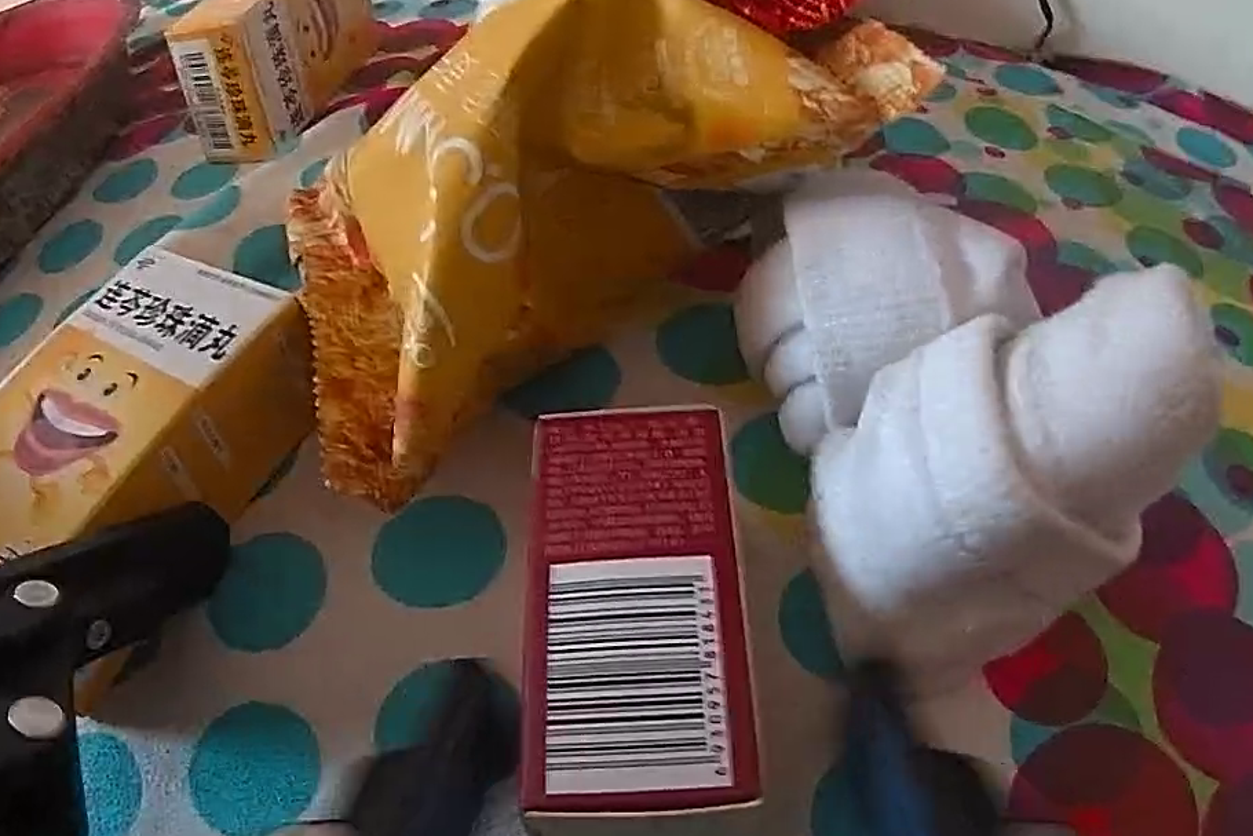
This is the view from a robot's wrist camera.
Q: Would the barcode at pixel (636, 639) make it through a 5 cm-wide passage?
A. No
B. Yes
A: B. Yes
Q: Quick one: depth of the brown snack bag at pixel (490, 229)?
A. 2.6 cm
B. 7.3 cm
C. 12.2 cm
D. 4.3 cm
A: C. 12.2 cm
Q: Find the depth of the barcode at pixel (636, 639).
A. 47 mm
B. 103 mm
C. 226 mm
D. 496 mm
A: B. 103 mm
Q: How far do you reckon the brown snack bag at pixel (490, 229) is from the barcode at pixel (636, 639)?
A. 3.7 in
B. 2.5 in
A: B. 2.5 in
